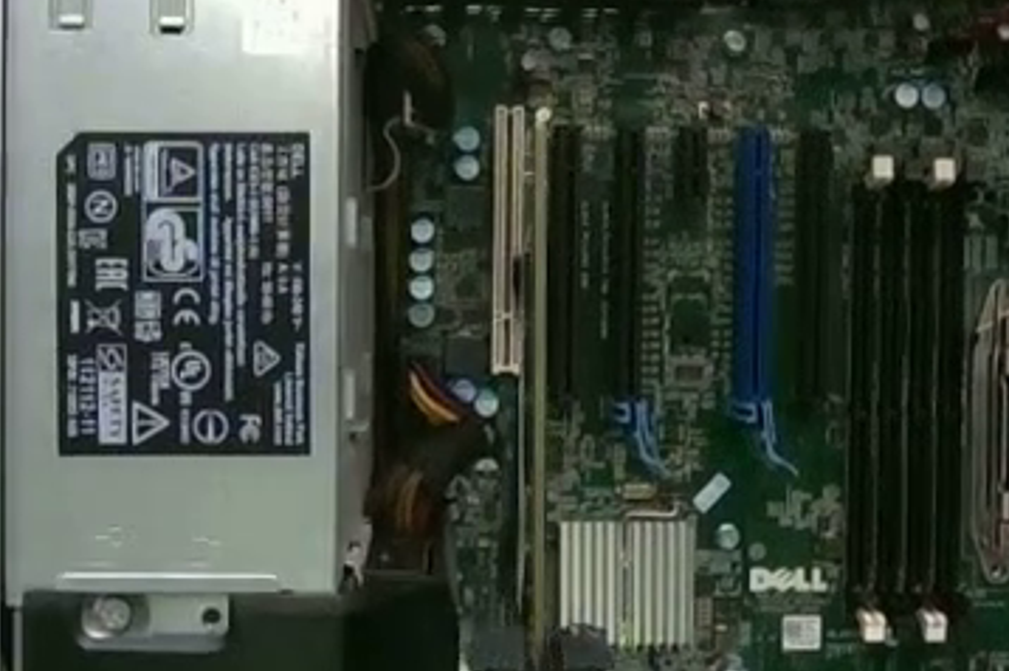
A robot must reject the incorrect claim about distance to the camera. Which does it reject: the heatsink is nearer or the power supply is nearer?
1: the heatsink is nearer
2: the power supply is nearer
1
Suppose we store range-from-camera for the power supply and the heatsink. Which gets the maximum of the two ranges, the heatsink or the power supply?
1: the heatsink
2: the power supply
1
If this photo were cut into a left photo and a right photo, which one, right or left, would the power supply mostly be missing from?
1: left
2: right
2
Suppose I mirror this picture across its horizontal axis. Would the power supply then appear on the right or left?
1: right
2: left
2
